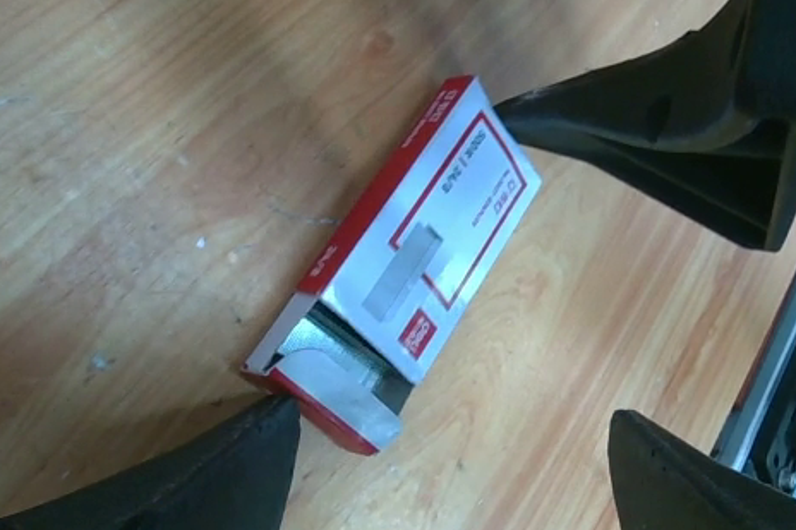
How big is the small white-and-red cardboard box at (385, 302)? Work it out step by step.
Real size ≈ 8.7 cm
Opposite edges: (309, 417), (503, 129)
Size in pixels = √((503 - 309)² + (417 - 129)²) = 347 px
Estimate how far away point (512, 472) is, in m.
0.22
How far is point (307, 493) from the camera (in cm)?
16.1
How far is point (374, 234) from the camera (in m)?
0.15
